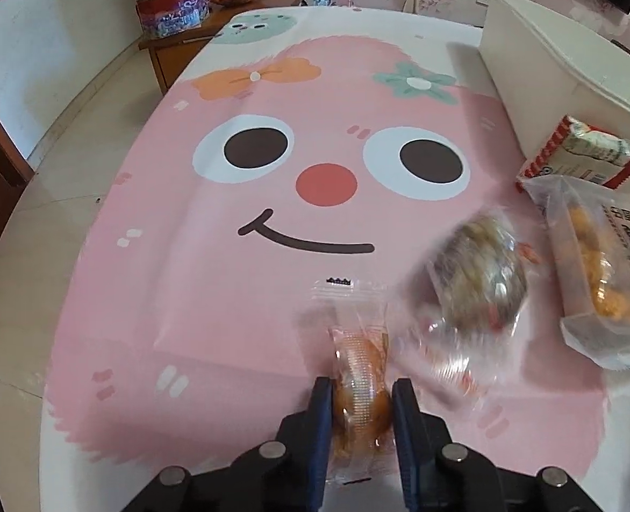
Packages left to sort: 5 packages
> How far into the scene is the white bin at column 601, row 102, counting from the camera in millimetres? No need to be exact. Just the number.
116
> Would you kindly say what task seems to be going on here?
The gripper seems to be picking up or moving a wrapped snack on the table.
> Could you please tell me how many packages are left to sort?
There are 5 packages left to sort.
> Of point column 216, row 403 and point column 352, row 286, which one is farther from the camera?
point column 352, row 286
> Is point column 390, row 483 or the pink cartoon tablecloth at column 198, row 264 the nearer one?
point column 390, row 483
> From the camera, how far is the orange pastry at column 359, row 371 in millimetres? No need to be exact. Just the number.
109
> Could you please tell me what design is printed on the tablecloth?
It has a pink cartoon character with big eyes, a round red nose and a smile.
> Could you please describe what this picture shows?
A black two-fingered gripper is at a clear-wrapped snack on a table with a pink cartoon cover, with other packaged items and a white container on the right.
